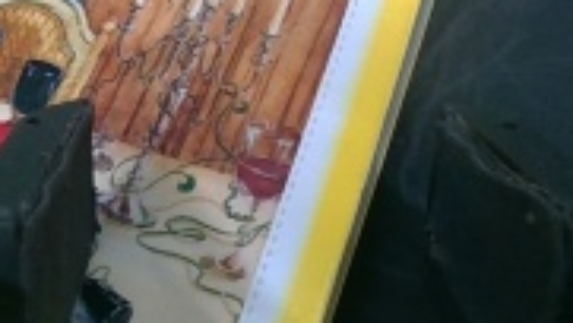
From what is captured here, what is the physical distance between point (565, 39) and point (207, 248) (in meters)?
0.076

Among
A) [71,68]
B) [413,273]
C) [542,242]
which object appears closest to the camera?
[542,242]

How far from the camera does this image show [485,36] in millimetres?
129

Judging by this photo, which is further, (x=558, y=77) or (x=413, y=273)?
(x=558, y=77)

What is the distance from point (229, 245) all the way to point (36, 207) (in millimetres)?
50

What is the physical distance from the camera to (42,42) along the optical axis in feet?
0.432

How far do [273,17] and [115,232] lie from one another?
0.152 ft

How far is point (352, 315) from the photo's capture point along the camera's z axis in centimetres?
11.7

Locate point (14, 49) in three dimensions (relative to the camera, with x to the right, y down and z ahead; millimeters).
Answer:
(-56, -23, 134)

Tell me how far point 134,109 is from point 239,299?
0.123ft

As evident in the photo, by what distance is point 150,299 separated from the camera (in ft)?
0.330

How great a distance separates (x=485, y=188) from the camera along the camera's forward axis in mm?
87

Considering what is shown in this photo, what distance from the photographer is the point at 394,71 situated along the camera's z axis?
0.109 m

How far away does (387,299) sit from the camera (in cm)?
10.6

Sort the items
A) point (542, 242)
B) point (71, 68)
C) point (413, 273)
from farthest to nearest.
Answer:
point (71, 68), point (413, 273), point (542, 242)

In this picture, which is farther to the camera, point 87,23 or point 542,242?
point 87,23

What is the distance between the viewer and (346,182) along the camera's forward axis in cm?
10.1

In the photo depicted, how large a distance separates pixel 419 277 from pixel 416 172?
0.016 meters

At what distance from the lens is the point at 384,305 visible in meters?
0.109

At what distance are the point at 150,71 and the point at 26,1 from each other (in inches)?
1.51

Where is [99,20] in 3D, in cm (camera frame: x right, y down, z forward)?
(-3.7, -2.8, 13.1)

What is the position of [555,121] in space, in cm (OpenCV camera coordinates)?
(4.4, -0.7, 11.9)
